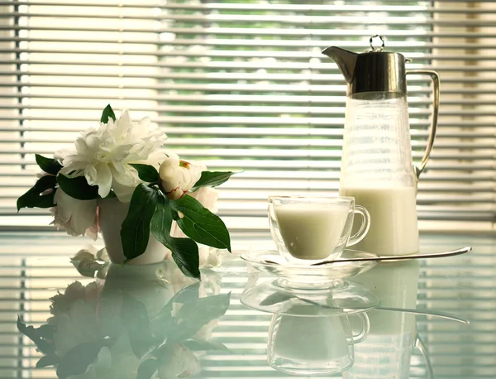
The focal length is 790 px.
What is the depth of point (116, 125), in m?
0.843
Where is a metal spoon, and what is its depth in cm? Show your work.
Pixel: (393, 257)
Endpoints: (262, 261), (470, 249)
Size in pixels = sqrt((470 - 262)^2 + (261 - 249)^2) = 208 px
Actual size ≈ 22.5 cm
Depth = focal length * actual size / size in pixels = 790 * 22.5 / 208 = 85.5 cm
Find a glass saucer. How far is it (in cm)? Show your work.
Pixel: (309, 271)
Endpoints: (241, 257), (374, 266)
Size in pixels = sqrt((374 - 241)^2 + (266 - 257)^2) = 133 px
Actual size ≈ 13.5 cm
Depth = focal length * actual size / size in pixels = 790 * 13.5 / 133 = 80.2 cm
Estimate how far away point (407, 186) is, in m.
0.961
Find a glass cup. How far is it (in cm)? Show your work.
Pixel: (314, 227)
Endpoints: (270, 227), (369, 224)
Size in pixels = sqrt((369 - 270)^2 + (227 - 224)^2) = 99 px
Actual size ≈ 10.6 cm
Depth = focal length * actual size / size in pixels = 790 * 10.6 / 99 = 84.6 cm
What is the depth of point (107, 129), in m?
0.838
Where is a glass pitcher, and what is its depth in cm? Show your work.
Pixel: (381, 146)
Endpoints: (371, 37), (393, 254)
Size in pixels = sqrt((393 - 371)^2 + (254 - 37)^2) = 218 px
Actual size ≈ 26.4 cm
Depth = focal length * actual size / size in pixels = 790 * 26.4 / 218 = 95.7 cm
